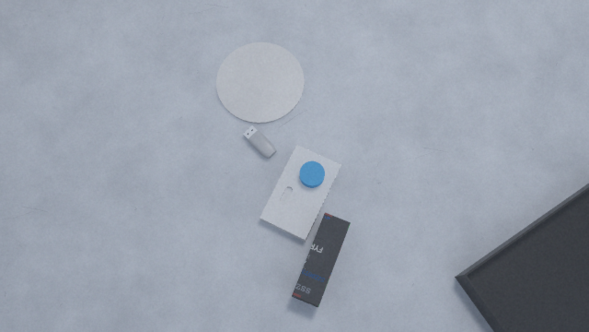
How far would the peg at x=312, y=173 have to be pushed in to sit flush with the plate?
1 centimetre
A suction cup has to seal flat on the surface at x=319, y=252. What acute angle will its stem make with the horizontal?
90°
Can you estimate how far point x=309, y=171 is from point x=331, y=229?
6 centimetres
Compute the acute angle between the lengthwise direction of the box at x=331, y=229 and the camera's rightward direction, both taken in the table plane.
68°
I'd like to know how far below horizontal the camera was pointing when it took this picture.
74°
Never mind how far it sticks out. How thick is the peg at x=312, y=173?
3 centimetres
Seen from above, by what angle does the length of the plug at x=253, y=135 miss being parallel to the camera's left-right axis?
46°
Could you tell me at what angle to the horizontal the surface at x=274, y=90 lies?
0°
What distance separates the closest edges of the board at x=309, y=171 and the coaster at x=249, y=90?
4 centimetres
